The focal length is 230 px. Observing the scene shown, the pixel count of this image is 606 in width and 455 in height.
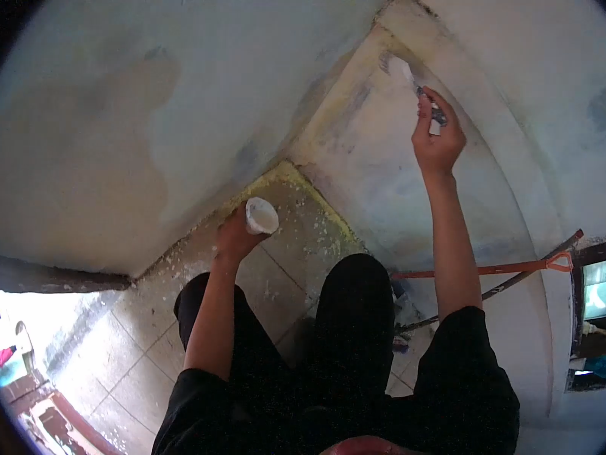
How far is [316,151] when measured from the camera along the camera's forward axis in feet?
2.587

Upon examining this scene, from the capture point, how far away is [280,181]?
929 millimetres

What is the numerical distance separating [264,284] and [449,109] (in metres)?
0.755

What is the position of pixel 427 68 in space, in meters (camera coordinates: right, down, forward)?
(0.232, -0.309, 0.324)

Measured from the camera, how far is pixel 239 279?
0.786 metres

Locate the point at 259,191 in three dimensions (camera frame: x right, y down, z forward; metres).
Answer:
(-0.172, -0.140, 0.890)

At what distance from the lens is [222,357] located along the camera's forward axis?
14.00 inches

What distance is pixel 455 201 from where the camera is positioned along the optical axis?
0.321 meters

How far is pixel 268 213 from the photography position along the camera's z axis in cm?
57.5

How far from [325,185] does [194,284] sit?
60.8 centimetres

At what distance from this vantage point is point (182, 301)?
47.0 centimetres

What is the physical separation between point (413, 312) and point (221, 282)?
816 mm

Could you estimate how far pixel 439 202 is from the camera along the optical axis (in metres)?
0.332

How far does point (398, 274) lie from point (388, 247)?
131 mm

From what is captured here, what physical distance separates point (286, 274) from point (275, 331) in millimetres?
215

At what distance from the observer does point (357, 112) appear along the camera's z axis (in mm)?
549

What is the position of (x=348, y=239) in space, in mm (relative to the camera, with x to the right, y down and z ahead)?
(190, 51, 957)
